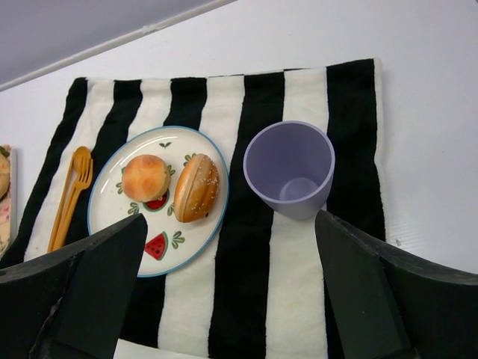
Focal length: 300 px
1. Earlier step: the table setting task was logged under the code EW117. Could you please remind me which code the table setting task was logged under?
EW117
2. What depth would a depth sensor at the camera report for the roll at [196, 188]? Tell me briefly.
That's 32.6 cm.
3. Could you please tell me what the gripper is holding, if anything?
The gripper isn't holding anything; its jaws are open and empty.
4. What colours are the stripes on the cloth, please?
Black and white
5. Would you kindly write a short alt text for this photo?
A robot gripper's view of a table setting with bread on a plate, a cup and wooden utensils on a striped cloth.
